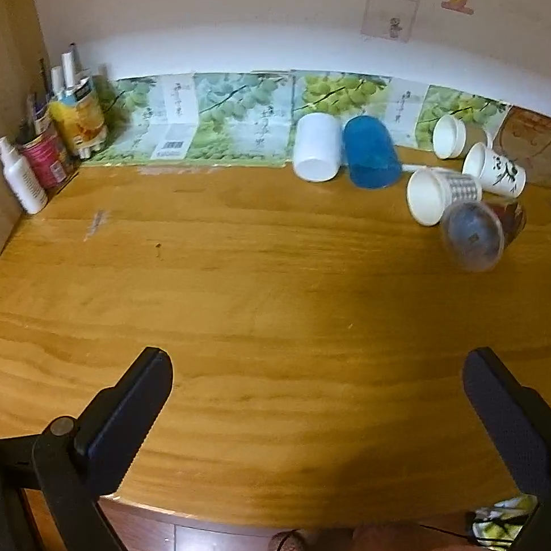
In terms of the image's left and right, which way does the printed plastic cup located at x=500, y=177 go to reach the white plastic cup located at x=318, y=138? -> left
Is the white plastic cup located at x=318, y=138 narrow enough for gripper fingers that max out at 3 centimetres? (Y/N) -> N
